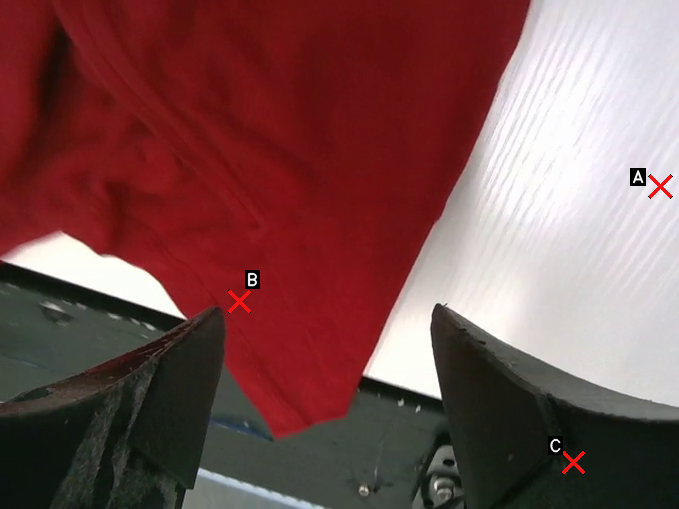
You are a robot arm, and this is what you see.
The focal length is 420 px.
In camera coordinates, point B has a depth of 0.229 meters.
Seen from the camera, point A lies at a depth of 0.160 meters.
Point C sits 0.062 meters from the camera.
